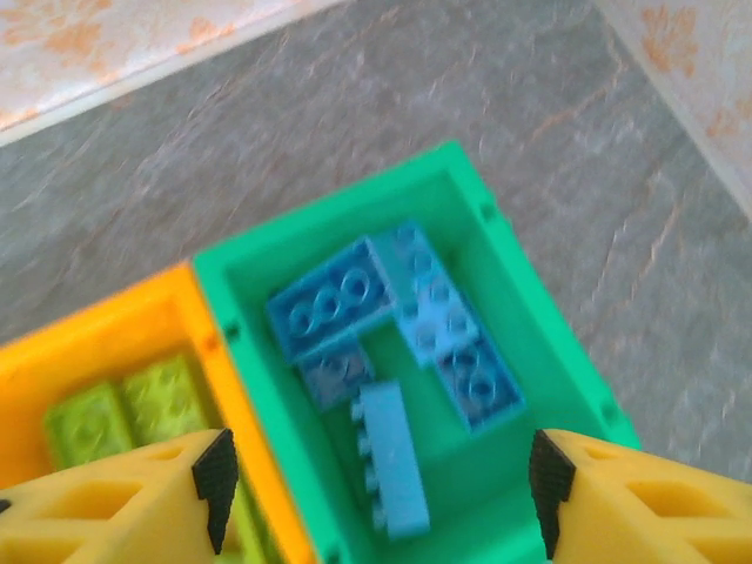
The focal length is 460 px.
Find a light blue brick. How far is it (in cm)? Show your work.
Position in the image: (341, 299)
Opposite edges: (309, 271), (349, 339)
Apparent span = sqrt((349 - 309)**2 + (339 - 271)**2) = 79 px
Actual span ~ 3.4 cm
Depth = focal length * actual span / apparent span = 460 * 3.4 / 79 = 19.8 cm
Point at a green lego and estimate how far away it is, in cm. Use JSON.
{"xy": [87, 429], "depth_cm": 21.4}
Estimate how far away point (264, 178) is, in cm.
27.4
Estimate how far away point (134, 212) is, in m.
0.270
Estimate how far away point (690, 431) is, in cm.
24.3
